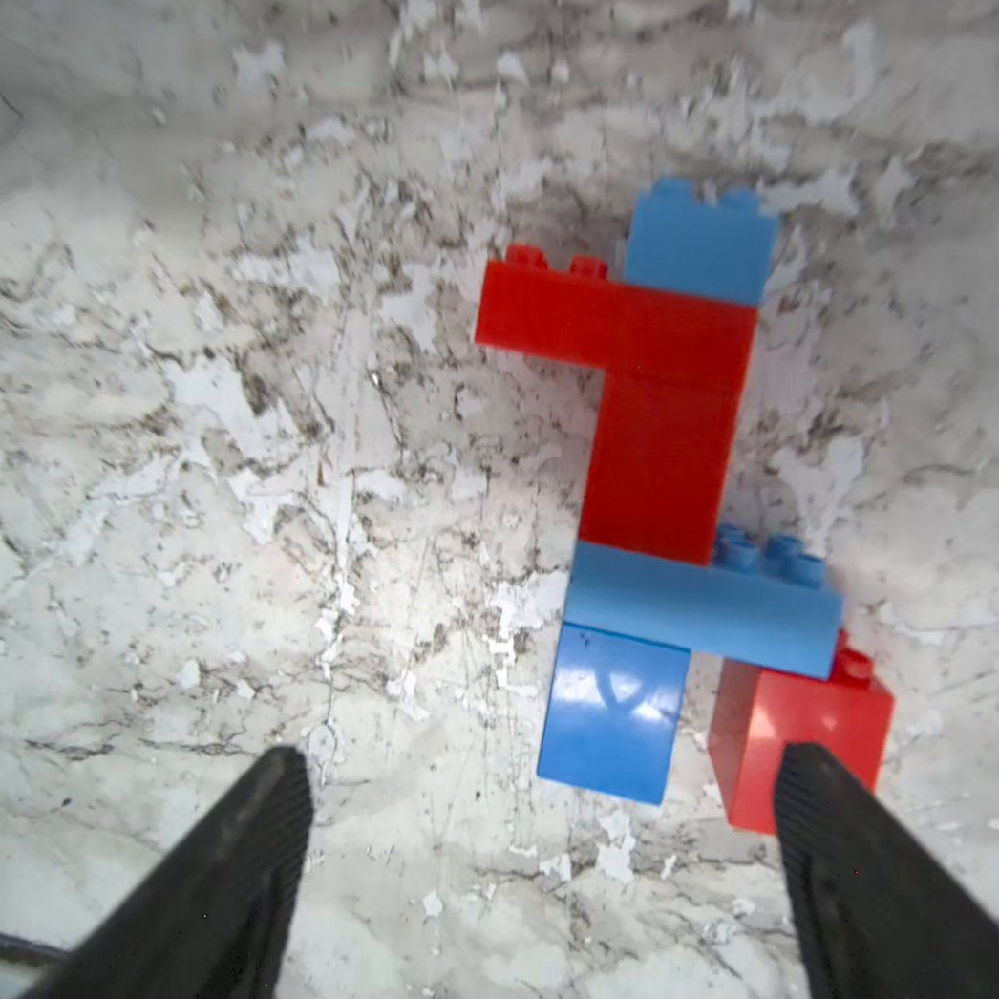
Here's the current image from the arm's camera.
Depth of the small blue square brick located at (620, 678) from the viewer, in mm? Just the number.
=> 139
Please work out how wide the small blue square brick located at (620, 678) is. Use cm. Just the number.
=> 2.8
